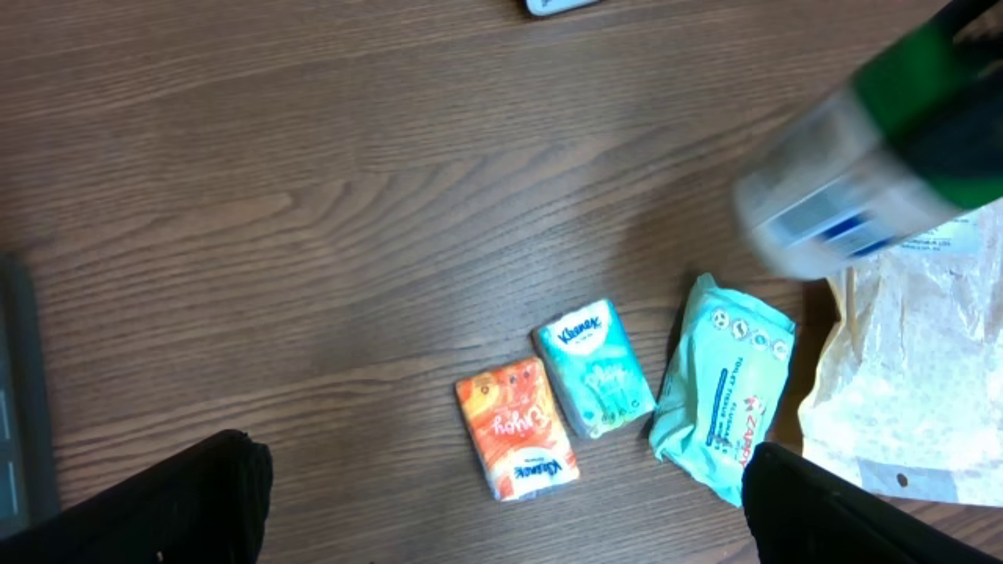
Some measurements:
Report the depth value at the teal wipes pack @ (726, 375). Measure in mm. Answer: 313 millimeters
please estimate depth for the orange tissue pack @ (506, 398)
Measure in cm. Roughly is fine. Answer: 29 centimeters
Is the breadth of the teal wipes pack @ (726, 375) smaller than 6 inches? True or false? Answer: true
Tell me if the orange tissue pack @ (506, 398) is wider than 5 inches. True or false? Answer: false
